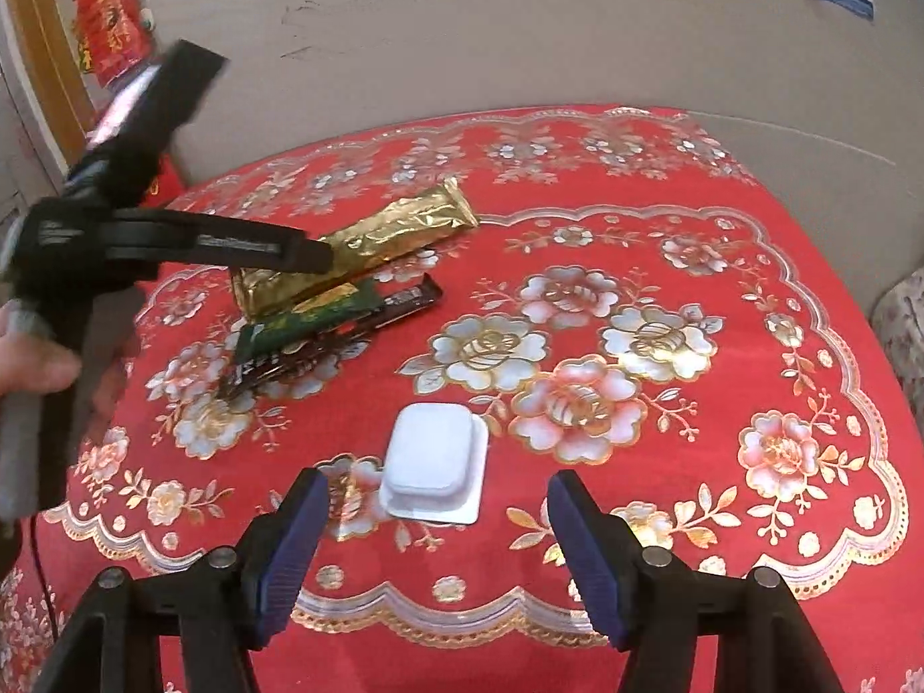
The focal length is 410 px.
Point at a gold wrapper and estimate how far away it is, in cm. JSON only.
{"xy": [423, 219], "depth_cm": 27.3}
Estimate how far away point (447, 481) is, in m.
0.153
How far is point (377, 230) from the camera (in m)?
0.266
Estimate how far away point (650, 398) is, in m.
0.171
